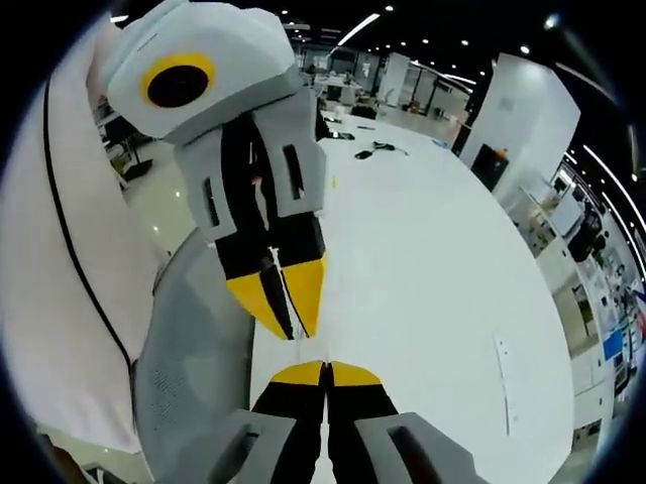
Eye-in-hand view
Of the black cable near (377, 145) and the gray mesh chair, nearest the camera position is the gray mesh chair.
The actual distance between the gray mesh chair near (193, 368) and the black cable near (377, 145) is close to 113 cm.
